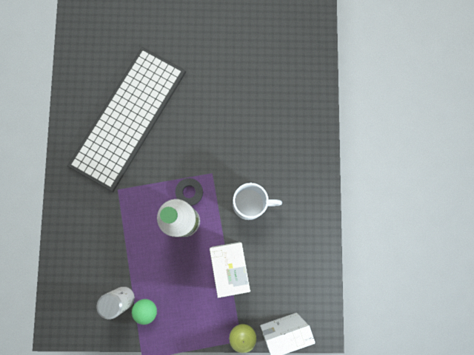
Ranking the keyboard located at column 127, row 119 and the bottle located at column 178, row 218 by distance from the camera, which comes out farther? the keyboard
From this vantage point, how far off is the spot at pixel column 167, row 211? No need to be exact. 79 centimeters
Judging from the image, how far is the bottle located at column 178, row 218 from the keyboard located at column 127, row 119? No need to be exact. 39 centimeters
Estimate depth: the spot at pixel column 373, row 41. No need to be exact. 196 centimeters
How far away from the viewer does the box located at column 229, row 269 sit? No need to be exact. 92 centimeters
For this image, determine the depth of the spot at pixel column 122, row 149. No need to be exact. 109 centimeters
